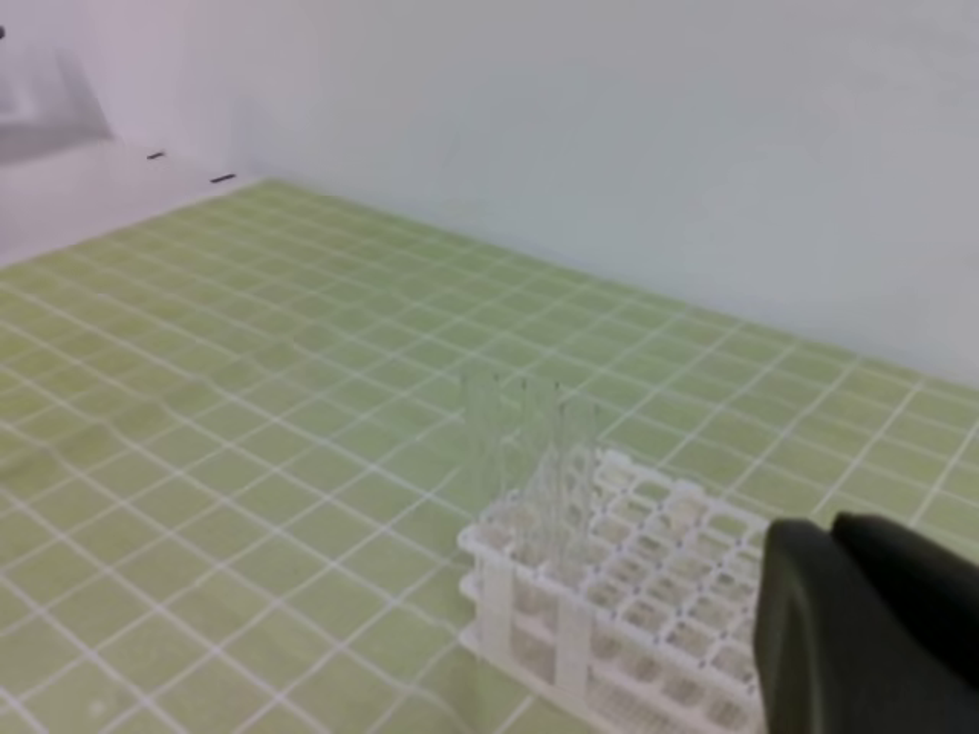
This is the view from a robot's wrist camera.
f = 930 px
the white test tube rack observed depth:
37.4cm.
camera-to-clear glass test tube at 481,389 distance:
67.0cm.
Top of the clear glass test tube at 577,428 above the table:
6.3cm.
